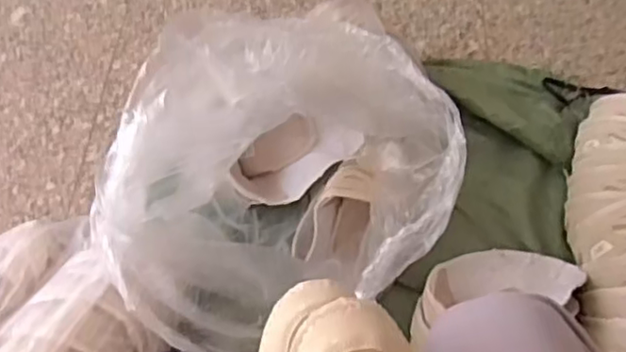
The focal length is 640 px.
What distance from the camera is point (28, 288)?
2.389 ft

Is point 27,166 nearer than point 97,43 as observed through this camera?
Yes

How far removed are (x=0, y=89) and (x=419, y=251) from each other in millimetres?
731

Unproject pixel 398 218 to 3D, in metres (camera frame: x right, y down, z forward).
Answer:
(0.088, 0.043, 0.665)

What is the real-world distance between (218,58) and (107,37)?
0.48 metres

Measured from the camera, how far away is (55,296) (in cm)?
67.3

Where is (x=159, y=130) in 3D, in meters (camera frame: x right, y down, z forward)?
(-0.148, -0.044, 0.618)

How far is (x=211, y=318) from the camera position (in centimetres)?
67.8

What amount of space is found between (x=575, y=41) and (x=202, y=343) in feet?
2.50

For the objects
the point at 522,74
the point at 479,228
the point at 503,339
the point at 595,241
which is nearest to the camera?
the point at 503,339

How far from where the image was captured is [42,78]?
1010 millimetres

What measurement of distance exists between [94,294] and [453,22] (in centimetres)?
71.3

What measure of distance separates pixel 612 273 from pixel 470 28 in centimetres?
47.2

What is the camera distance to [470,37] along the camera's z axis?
1048 mm

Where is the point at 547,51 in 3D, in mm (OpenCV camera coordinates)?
(379, -202, 1034)

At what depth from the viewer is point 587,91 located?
3.264 feet

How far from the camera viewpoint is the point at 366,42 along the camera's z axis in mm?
688

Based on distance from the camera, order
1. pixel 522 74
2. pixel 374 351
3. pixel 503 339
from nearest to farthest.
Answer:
pixel 374 351
pixel 503 339
pixel 522 74

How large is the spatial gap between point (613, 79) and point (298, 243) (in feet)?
1.91

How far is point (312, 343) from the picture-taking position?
361 mm

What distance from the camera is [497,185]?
2.943ft

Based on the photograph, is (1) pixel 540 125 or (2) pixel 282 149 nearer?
(2) pixel 282 149
